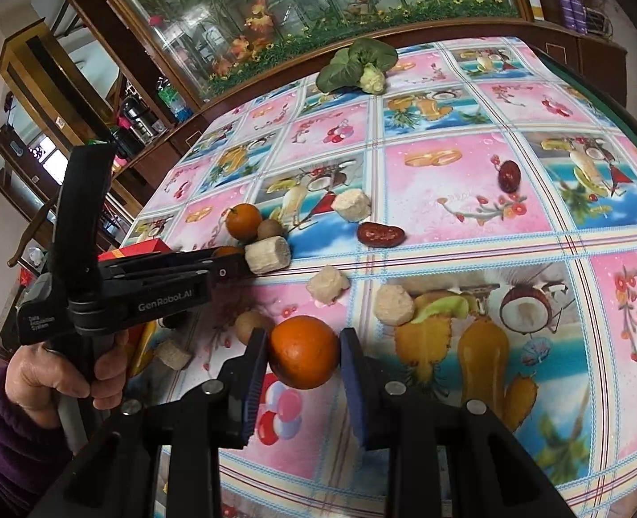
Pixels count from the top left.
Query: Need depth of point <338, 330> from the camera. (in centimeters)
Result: 15.9 centimeters.
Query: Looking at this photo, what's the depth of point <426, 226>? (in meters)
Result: 0.179 meters.
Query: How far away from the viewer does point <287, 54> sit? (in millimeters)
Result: 1031 millimeters.
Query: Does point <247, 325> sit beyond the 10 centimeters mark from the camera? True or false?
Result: True.
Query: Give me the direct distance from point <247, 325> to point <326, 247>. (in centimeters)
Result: 8.1 centimeters.
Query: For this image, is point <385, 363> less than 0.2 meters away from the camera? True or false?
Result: True.
